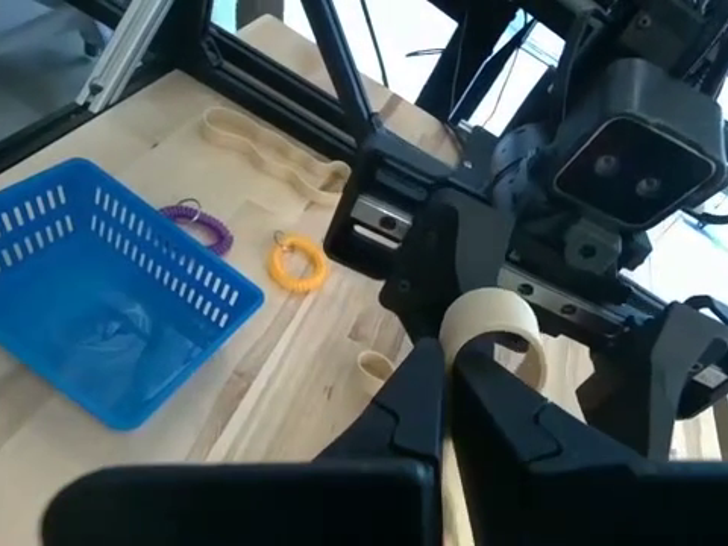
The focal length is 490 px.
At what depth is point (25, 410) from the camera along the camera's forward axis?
28.9 centimetres

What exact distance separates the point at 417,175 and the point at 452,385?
102mm

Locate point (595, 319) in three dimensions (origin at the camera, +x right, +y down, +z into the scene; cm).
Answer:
(9.4, 1.9, 19.2)

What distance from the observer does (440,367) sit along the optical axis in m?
0.09

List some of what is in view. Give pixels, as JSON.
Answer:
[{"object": "pale tan band", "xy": [495, 322]}]

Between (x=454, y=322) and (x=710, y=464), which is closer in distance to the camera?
(x=710, y=464)

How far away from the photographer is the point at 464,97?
91.3cm

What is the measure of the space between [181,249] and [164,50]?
0.26 m

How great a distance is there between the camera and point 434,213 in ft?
0.55

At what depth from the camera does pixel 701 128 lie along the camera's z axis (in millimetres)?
159

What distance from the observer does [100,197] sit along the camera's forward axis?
1.116 ft

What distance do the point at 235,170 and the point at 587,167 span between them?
1.144 ft

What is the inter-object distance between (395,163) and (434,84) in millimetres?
799

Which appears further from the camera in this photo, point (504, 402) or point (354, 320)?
point (354, 320)

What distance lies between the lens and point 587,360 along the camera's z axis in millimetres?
489

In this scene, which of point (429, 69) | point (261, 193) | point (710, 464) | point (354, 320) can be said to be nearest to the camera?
point (710, 464)

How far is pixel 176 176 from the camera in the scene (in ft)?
1.39

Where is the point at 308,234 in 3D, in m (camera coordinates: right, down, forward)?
(-0.048, -0.034, 0.443)
